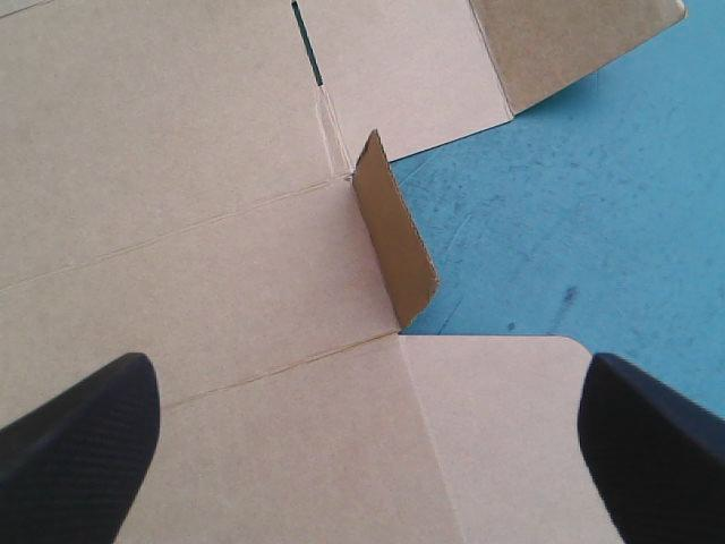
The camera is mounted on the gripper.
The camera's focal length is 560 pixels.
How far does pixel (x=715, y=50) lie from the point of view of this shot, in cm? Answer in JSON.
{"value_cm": 33.4}
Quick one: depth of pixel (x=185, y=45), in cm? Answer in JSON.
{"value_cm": 36.2}
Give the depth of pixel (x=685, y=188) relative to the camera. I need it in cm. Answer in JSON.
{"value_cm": 32.2}
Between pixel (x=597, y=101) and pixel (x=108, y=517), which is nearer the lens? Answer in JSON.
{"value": "pixel (x=108, y=517)"}
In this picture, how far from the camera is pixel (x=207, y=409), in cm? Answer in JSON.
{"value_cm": 32.2}
